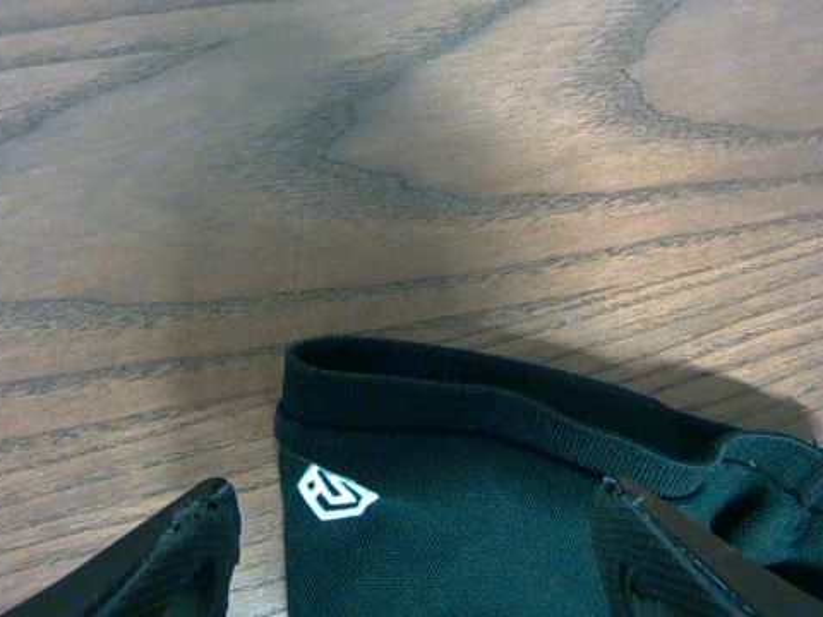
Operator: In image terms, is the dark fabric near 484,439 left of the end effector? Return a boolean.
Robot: False
